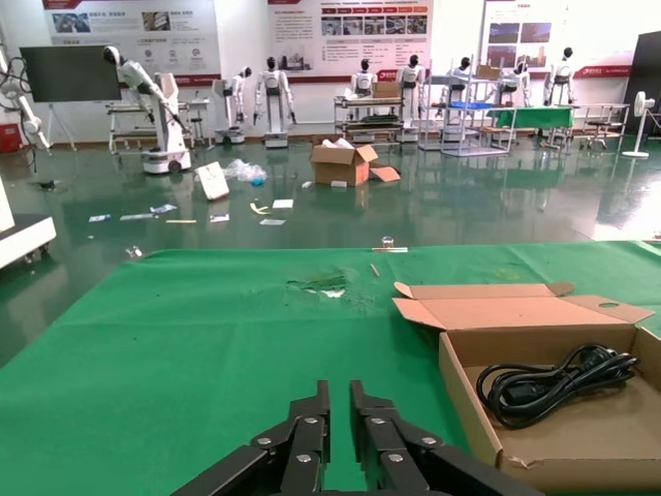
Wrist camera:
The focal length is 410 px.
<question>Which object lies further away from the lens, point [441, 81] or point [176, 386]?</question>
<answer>point [441, 81]</answer>
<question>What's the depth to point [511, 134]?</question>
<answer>523 centimeters</answer>
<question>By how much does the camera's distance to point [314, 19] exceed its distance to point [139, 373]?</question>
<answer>464 centimeters</answer>
